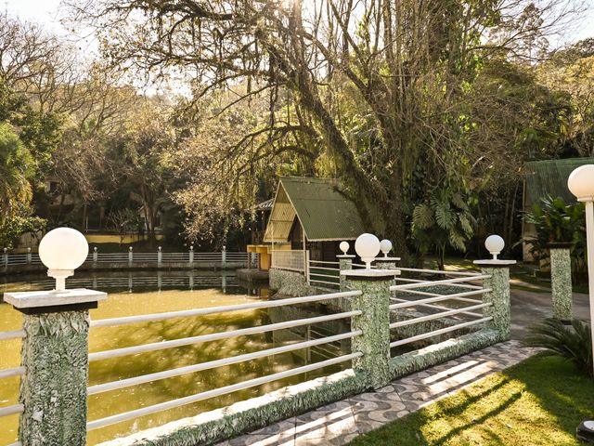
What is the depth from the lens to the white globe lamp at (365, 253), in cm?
407.0
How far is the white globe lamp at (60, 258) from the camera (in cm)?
232.0
